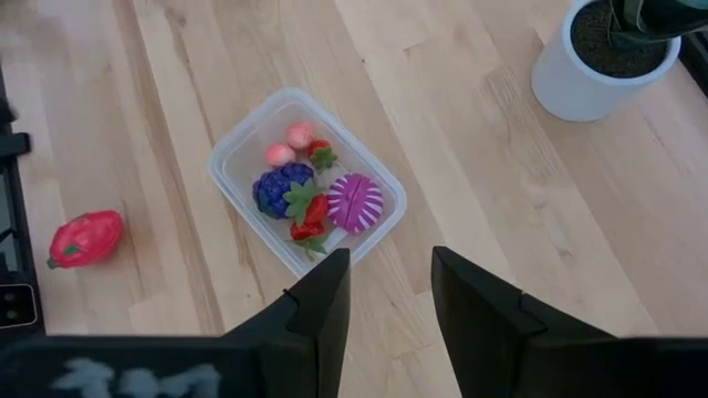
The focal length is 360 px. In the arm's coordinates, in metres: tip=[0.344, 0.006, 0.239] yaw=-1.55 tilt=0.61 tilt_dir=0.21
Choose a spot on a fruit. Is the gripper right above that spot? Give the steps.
Fruit: at (87, 237)
Going straight down, the gripper lands at: (400, 279)
Error right in the picture ≈ -0.301 m
Error up in the picture ≈ 0.039 m
Picture right, in the arm's axes = (cos(yaw), sin(yaw)) = (cos(-1.55), sin(-1.55)) = (0.021, -1.000)
Picture up, in the arm's axes = (-sin(yaw), cos(yaw)) = (1.000, 0.021)
Move = error right × picture right + error up × picture up = -0.301 × (0.021, -1.000) + 0.039 × (1.000, 0.021) = (0.033, 0.302) m
New position = tip + move = (0.344, 0.006) + (0.033, 0.302) = (0.377, 0.308) m
Length of the move = √(0.033² + 0.302²) = 0.304 m
Lined up (within 0.02 m)? 0.304 ≥ 0.02, so no
